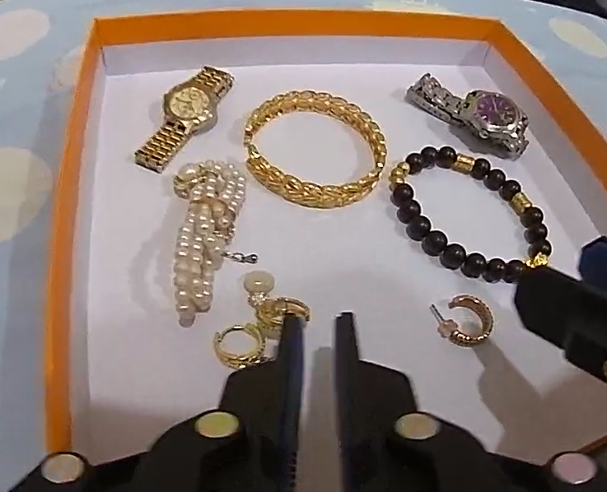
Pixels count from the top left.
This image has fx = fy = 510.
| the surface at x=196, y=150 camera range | 19.4 cm |
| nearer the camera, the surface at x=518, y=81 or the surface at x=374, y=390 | The surface at x=374, y=390 |
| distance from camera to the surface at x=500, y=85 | 24.5 cm |
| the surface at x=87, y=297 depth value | 14.9 cm |
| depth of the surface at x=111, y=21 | 19.8 cm |
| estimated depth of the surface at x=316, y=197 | 18.4 cm |
